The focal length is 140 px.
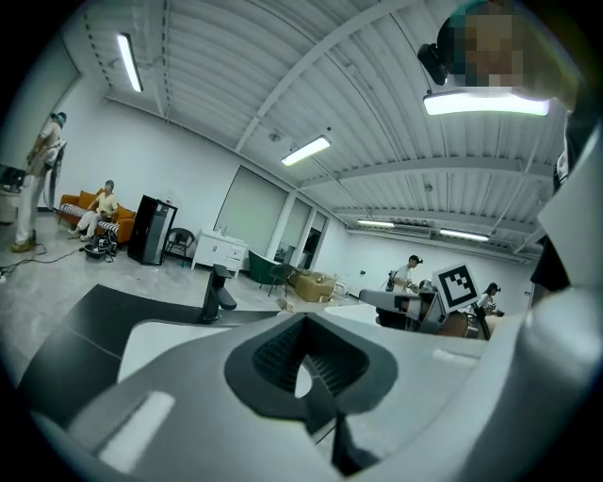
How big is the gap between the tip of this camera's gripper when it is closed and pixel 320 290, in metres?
3.28

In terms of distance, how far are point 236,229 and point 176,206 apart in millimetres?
1414

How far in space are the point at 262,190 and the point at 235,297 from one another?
2659 millimetres

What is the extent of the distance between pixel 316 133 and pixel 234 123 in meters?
1.55

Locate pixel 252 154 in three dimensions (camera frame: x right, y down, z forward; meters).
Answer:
(-1.172, -2.023, 2.849)

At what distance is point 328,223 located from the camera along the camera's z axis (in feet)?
15.19

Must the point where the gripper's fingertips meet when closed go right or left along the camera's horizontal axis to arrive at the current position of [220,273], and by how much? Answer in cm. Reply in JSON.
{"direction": "left", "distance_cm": 23.7}

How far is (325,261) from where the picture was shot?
4.72 meters

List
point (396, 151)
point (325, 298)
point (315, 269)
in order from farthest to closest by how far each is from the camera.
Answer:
point (315, 269) > point (325, 298) > point (396, 151)

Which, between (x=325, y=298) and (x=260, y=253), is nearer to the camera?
(x=325, y=298)

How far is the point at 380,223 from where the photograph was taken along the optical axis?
12.158 ft

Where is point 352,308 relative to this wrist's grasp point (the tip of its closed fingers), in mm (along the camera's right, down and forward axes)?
(635, 798, 1590)

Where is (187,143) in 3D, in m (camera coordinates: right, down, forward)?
(-2.444, -2.098, 2.123)

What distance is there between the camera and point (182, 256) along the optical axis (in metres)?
2.45

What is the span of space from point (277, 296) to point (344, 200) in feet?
10.02

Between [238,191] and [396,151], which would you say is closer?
[396,151]

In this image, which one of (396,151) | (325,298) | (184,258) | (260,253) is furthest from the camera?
(260,253)

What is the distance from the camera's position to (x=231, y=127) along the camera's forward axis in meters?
2.12

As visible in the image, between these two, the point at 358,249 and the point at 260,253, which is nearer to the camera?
the point at 260,253

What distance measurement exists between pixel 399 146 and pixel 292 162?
1.74 meters

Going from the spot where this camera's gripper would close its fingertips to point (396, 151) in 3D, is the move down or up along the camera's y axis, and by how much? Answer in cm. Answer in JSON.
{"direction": "up", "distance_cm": 138.5}

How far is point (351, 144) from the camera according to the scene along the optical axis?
1889 millimetres

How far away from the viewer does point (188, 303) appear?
1325mm

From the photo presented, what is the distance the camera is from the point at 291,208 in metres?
4.05

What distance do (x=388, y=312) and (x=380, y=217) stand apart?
13.022 ft

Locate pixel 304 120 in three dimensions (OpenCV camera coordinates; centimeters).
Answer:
(2.2, -178.2, 169.7)

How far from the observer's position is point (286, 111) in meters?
1.59
